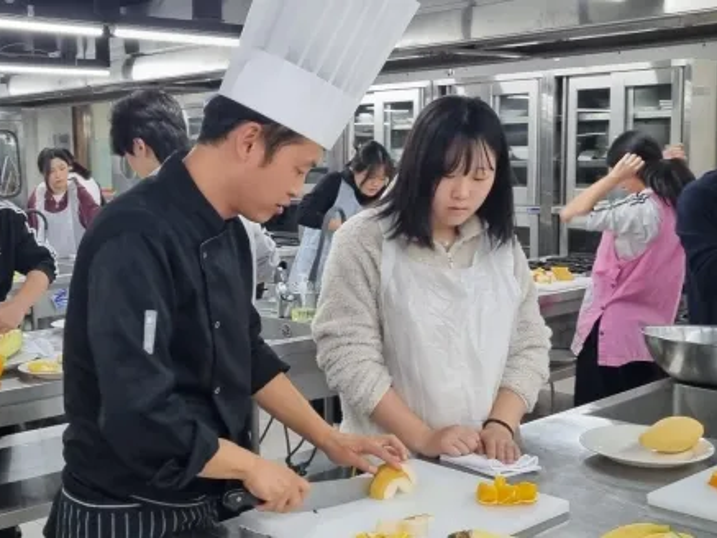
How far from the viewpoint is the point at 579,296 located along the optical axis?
4699 mm

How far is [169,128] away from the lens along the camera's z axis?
297 cm

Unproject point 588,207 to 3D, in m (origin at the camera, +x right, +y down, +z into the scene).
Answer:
(0.86, -0.23, 3.71)

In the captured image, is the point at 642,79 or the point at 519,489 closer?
the point at 519,489

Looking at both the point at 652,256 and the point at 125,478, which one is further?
the point at 652,256

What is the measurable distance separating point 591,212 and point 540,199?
334 centimetres

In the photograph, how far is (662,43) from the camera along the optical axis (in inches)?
246

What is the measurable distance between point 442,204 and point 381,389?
381 mm

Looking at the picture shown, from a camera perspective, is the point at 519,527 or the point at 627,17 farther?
the point at 627,17

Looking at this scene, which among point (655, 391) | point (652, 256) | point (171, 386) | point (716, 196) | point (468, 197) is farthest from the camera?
point (652, 256)

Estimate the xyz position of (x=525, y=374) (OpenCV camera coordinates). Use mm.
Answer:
(345, 220, 2032)

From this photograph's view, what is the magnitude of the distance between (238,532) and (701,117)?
555 centimetres

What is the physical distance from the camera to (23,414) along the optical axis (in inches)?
99.9

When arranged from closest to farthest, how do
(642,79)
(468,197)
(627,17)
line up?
1. (468,197)
2. (627,17)
3. (642,79)

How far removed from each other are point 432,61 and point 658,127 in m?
1.73

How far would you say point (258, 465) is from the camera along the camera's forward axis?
4.57 ft

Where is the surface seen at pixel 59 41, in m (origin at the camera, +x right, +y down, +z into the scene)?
(-2.86, -2.18, 9.06)

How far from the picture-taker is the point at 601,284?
366 cm

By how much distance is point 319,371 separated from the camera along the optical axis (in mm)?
3571

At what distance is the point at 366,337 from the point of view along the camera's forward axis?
1.93 metres

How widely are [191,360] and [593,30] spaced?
437 cm

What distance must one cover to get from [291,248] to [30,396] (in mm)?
4466

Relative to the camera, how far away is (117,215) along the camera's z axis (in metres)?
1.38
